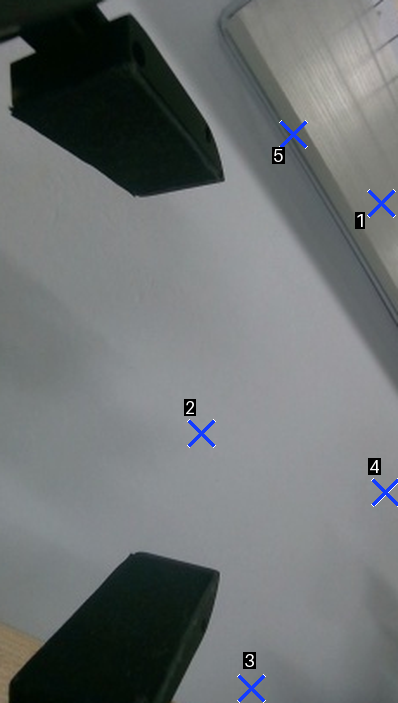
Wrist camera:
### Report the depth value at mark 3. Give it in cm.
19.4 cm

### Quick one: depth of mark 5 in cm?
21.7 cm

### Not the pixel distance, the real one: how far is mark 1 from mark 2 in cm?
20.7 cm

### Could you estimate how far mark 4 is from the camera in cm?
27.4 cm

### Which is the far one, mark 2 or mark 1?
Mark 1

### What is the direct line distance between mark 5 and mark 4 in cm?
25.1 cm

